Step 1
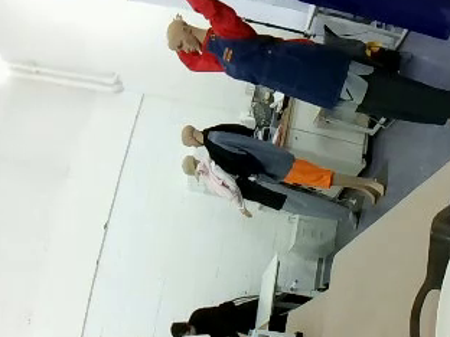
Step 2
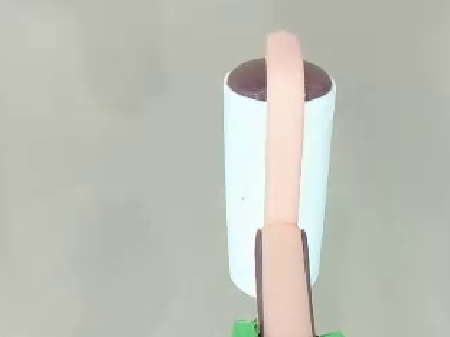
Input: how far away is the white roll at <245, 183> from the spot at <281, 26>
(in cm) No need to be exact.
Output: It comes to 20 centimetres.
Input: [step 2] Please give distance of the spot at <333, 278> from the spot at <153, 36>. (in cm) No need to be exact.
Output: Looks like 24 centimetres.
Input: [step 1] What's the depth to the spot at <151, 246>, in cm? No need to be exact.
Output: Roughly 492 centimetres from the viewpoint.
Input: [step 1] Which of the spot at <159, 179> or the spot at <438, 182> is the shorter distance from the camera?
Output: The spot at <438, 182> is closest.
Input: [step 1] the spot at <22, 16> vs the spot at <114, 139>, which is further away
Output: It would be the spot at <114, 139>.
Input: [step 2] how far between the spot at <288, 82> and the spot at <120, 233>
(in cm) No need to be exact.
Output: Around 28 centimetres, point to point.
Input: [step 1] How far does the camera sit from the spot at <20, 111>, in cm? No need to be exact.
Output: Close to 498 centimetres.
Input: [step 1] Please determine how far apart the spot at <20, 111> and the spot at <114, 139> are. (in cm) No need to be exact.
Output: Estimated: 101 centimetres.
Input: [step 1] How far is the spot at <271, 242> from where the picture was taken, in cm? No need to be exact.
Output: Depth: 527 centimetres.
